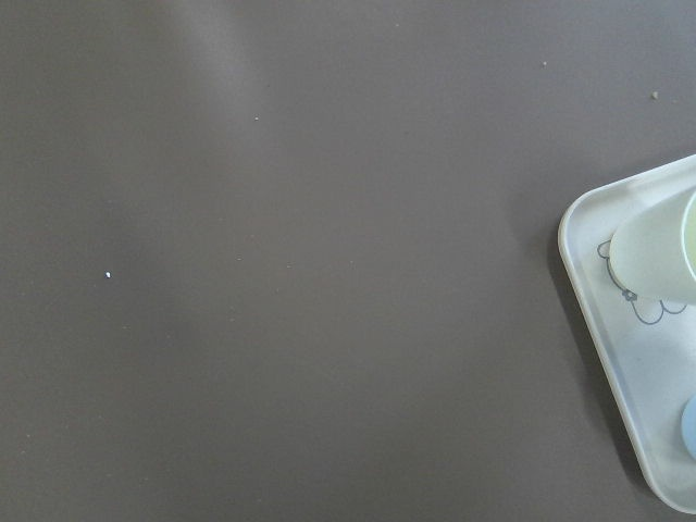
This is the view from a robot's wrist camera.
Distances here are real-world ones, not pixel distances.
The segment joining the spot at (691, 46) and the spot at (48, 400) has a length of 498 mm.
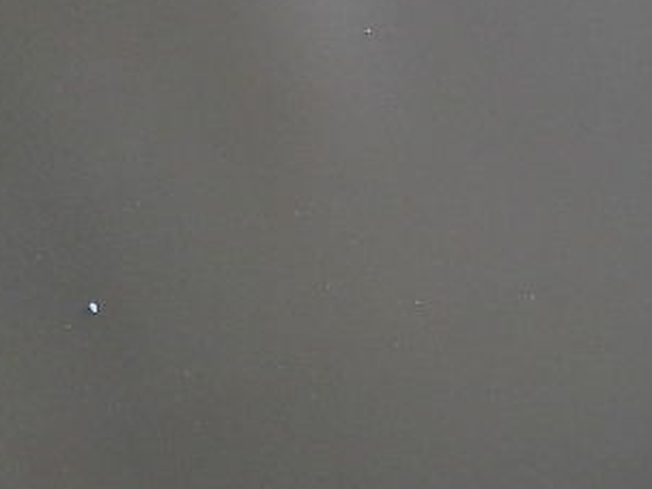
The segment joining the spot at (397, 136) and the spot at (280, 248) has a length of 58 mm.
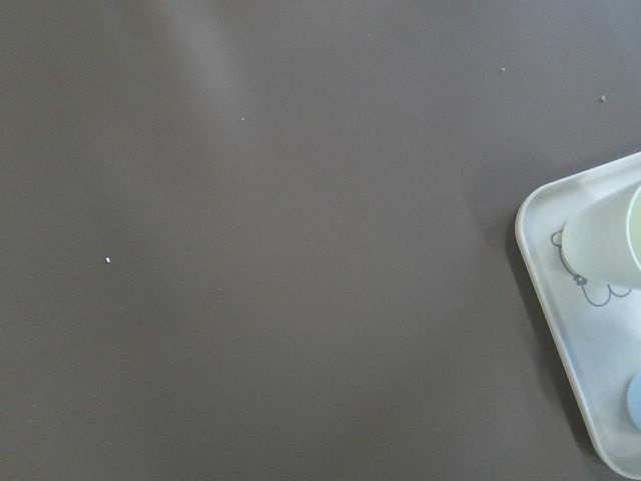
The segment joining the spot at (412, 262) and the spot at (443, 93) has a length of 131 mm.
